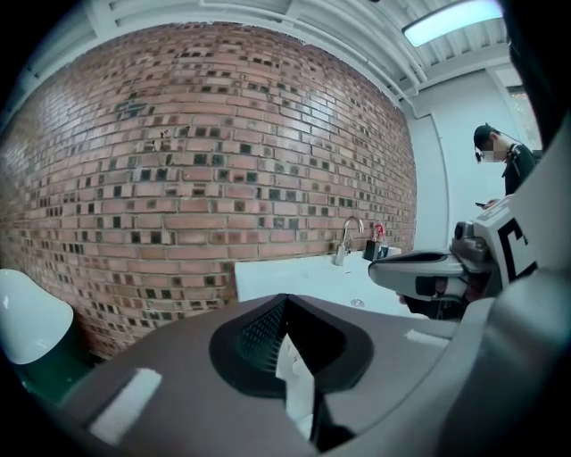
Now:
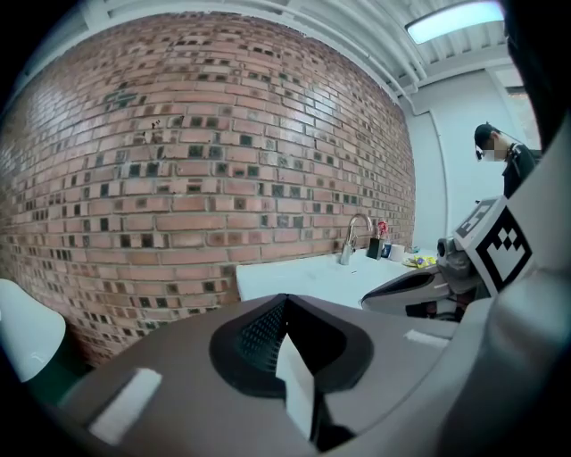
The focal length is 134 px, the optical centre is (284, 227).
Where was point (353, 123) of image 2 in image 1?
[351, 129]
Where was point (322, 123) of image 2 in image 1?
[318, 130]
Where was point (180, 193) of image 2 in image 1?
[186, 196]
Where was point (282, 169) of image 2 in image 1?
[278, 174]
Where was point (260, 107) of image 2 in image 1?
[258, 117]
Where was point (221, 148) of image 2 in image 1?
[223, 156]
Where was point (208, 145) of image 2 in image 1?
[211, 153]
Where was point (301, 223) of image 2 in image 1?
[296, 225]
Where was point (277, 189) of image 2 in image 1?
[274, 193]
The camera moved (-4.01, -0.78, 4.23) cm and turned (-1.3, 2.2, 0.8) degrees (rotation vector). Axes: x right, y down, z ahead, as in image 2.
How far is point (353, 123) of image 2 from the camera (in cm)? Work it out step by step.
Same point in image 1: (351, 129)
Lens distortion: too large to triangulate
Estimated depth ≈ 66.4 cm
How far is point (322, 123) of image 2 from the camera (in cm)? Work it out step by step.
Same point in image 1: (318, 130)
Lens distortion: too large to triangulate
Estimated depth ≈ 56.9 cm
